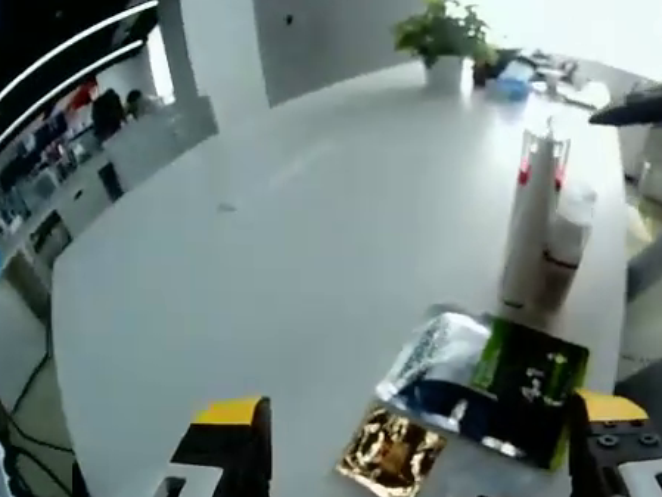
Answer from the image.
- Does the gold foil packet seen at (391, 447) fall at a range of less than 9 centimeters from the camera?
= No
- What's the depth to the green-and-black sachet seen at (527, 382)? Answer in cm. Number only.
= 19.6
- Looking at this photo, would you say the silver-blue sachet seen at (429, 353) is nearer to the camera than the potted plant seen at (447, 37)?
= Yes
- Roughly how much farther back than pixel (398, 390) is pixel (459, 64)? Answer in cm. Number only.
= 62.1
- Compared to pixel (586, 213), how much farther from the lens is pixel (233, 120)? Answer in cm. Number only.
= 238.5
